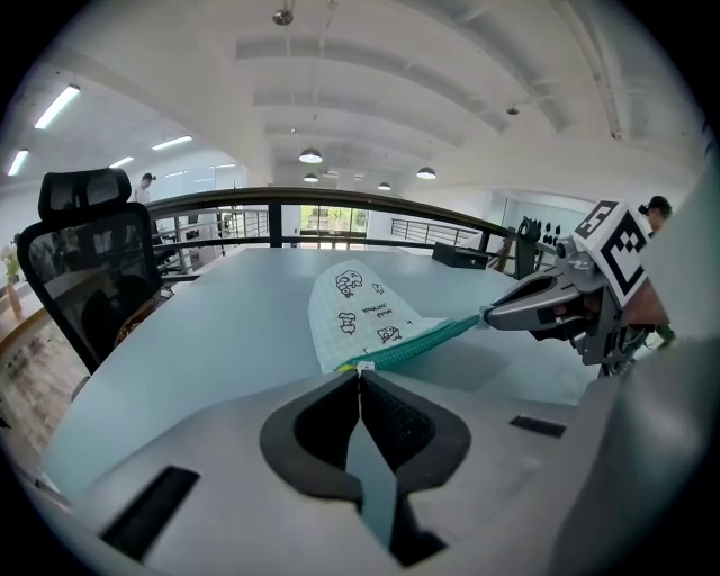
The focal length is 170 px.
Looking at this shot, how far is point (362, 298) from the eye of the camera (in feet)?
0.662

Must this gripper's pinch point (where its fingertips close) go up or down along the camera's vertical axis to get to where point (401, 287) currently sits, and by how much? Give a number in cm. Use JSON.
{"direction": "up", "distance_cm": 5.5}

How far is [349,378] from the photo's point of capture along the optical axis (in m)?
0.092

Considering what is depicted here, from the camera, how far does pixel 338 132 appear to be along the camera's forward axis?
3.748 meters

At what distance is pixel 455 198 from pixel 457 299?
19.318 ft

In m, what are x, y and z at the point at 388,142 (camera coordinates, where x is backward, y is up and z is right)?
(-4.125, 4.362, 0.860)

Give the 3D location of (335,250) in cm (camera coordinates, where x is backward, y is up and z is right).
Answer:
(-74.2, 16.9, -10.7)

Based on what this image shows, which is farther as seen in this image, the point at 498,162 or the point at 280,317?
the point at 498,162

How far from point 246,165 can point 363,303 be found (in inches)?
212.18

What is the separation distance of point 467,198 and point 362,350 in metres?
6.013

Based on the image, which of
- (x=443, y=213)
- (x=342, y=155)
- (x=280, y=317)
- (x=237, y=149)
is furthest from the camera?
(x=342, y=155)

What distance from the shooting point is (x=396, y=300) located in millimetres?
227

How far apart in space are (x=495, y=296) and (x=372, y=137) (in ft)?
18.569

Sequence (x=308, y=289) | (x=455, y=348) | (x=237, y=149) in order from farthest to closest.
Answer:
(x=237, y=149), (x=308, y=289), (x=455, y=348)

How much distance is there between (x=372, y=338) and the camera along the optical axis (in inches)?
6.69

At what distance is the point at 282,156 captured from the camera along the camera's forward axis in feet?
15.130

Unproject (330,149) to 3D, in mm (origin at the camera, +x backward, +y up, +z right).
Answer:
(-4424, 4373, -929)

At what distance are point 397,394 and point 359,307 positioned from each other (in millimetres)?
122

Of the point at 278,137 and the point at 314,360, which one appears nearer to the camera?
the point at 314,360

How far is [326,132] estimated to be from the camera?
3.719m

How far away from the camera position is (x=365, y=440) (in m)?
0.107

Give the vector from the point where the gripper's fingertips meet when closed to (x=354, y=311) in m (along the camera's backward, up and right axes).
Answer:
(-0.079, 0.028, -0.013)

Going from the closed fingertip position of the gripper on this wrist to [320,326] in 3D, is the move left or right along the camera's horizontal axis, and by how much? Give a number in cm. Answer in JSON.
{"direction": "left", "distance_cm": 5.3}

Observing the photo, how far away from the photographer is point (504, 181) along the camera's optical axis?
3215 millimetres

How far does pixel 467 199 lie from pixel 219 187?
23.471 feet

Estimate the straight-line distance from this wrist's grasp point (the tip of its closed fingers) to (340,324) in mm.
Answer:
77

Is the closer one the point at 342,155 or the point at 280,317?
the point at 280,317
